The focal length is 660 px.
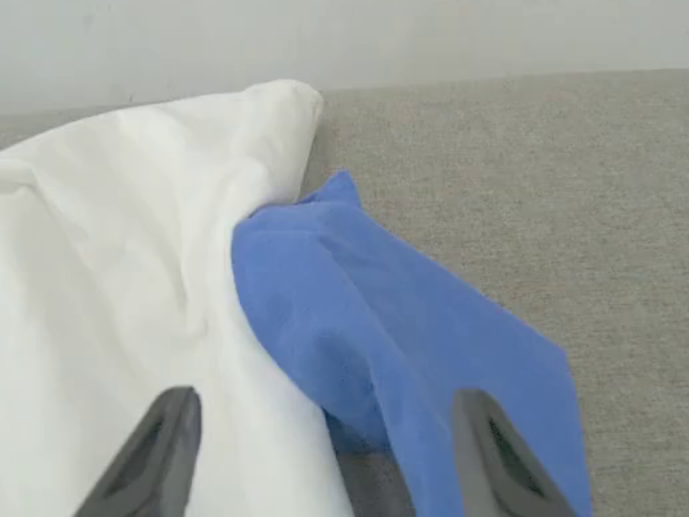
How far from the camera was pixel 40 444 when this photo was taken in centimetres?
16.4

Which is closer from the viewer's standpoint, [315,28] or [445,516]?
[445,516]

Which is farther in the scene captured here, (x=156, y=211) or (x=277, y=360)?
(x=156, y=211)

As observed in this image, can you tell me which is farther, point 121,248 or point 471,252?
point 471,252

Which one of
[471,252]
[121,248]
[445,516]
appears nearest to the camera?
[445,516]

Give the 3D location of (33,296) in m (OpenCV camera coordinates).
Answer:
(-0.091, 0.011, 0.189)

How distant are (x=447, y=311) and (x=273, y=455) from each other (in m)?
0.065

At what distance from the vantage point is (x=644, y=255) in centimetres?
26.5

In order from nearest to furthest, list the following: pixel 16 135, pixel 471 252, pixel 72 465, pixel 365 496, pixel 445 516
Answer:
pixel 445 516, pixel 72 465, pixel 365 496, pixel 471 252, pixel 16 135

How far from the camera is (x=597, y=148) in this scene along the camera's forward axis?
1.078ft

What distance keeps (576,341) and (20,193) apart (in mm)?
194

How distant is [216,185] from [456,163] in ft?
0.415

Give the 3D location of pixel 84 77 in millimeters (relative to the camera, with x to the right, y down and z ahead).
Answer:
(-201, -139, 516)

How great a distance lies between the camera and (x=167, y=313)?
21.7cm

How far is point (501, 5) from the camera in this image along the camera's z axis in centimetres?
50.4

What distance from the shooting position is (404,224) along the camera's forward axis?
0.277 meters

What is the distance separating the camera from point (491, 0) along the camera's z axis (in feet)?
1.641

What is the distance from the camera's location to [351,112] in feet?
1.197

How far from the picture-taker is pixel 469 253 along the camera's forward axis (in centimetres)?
26.2

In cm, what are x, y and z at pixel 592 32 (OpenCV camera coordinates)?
(18.9, -17.2, 52.4)

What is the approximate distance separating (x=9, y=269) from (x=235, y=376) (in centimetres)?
7.6

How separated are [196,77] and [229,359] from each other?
0.388m

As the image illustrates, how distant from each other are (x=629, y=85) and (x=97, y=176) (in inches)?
11.95
